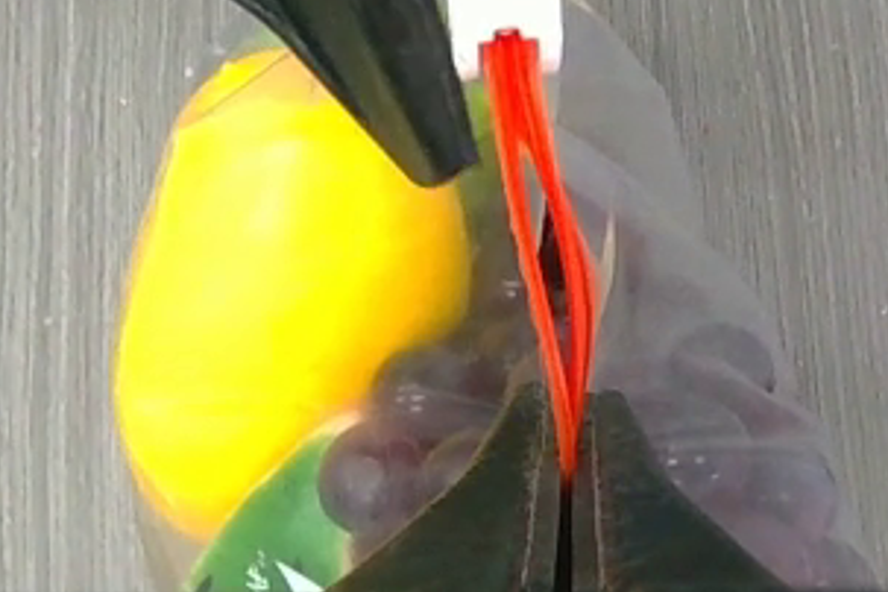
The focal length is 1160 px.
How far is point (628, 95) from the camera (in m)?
0.395
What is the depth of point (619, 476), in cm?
10.8
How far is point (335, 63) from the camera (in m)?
0.140
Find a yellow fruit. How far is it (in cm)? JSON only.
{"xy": [291, 265], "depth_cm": 21.0}
